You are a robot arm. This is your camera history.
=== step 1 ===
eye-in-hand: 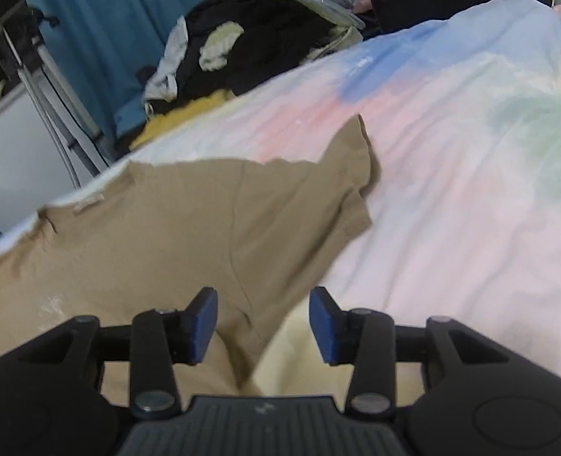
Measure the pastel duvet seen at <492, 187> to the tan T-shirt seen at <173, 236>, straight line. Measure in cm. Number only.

29.6

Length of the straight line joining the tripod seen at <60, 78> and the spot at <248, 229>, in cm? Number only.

108.5

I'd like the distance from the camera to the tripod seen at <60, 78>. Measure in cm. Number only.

97.9

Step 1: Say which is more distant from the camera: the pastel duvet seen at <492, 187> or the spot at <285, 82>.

spot at <285, 82>

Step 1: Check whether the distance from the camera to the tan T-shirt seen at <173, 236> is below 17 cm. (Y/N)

N

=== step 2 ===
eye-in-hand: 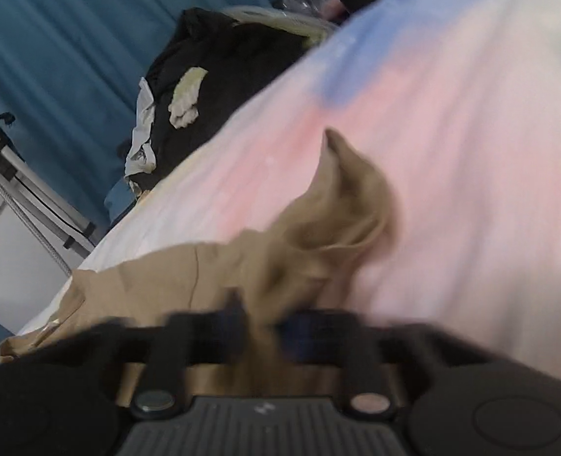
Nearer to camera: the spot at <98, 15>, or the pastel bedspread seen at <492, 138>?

pastel bedspread seen at <492, 138>

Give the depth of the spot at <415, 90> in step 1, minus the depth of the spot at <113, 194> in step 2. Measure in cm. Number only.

-83.2

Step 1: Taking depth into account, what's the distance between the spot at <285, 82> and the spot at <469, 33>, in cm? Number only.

29.1

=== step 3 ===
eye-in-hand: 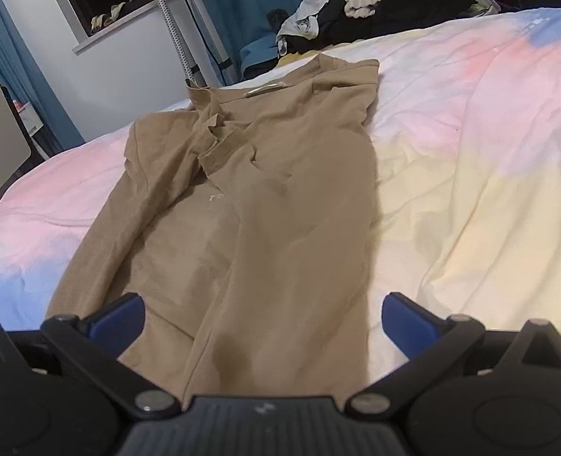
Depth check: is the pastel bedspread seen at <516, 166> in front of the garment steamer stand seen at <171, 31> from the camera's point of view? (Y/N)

Y

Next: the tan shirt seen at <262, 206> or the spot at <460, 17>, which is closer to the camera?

tan shirt seen at <262, 206>

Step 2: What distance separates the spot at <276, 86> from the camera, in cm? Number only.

38.7

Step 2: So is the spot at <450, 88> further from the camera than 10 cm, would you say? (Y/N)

Y

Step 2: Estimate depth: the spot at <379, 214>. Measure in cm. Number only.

14.0

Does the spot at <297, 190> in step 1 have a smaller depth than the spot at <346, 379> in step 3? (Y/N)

N

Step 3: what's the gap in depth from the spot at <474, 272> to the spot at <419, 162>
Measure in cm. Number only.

10.1

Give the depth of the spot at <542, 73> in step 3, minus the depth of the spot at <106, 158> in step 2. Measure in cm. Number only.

-95.6

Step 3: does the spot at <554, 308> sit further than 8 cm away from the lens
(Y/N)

Y

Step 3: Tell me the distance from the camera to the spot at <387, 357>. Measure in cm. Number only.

18.5

